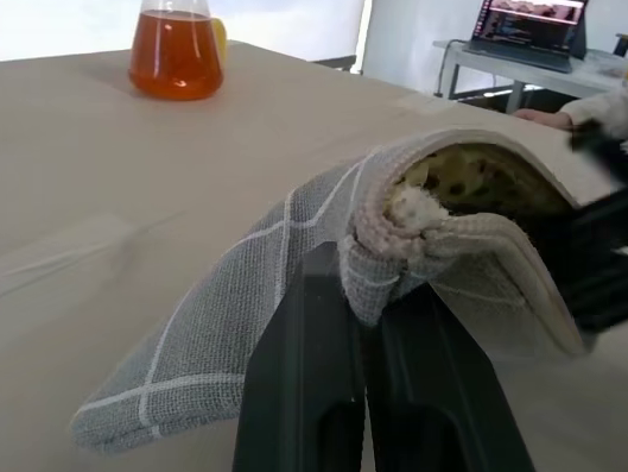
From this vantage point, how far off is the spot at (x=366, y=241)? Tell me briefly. Around 2.5 inches.
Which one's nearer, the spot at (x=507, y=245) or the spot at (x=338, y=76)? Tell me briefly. Going with the spot at (x=507, y=245).
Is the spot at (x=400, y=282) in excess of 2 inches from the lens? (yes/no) Yes
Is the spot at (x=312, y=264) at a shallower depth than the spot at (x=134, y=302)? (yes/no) Yes
